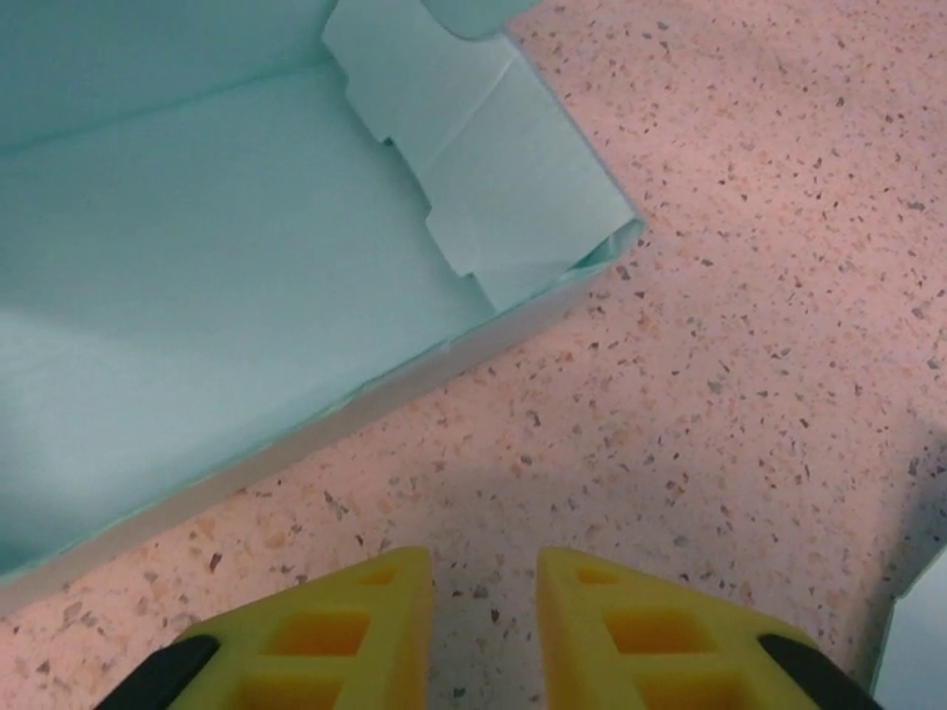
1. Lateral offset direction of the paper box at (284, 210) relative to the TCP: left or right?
Left
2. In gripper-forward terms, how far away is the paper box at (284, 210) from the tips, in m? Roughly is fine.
0.08 m
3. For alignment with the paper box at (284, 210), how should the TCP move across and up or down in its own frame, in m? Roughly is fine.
Left by 0.05 m / up by 0.04 m
